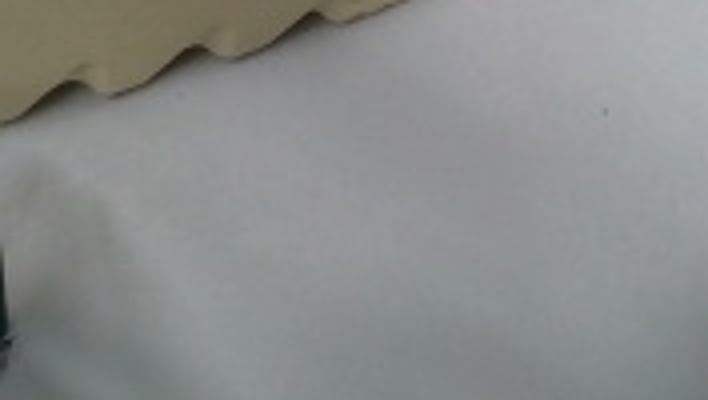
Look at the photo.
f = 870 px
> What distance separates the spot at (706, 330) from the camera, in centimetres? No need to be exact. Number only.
10
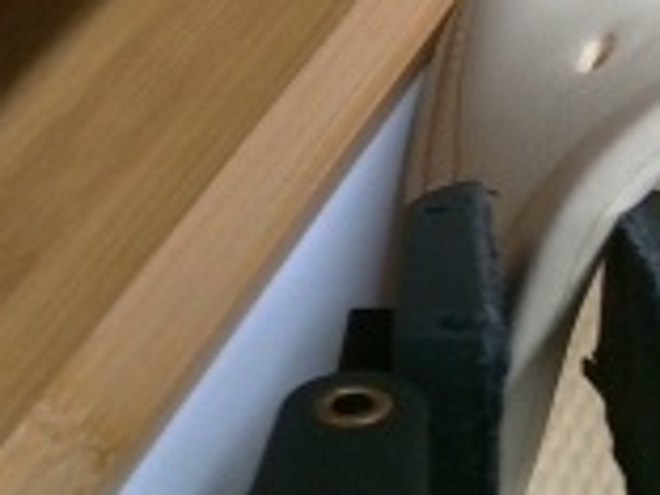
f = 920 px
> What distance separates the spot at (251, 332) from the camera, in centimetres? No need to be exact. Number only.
19
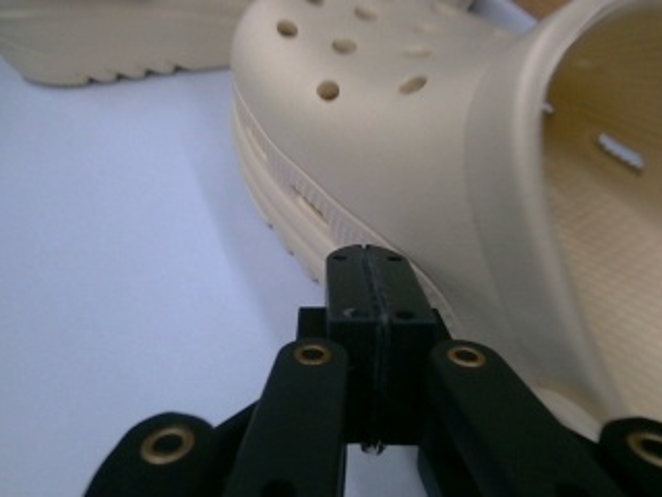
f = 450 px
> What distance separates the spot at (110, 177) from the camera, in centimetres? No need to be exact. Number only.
20
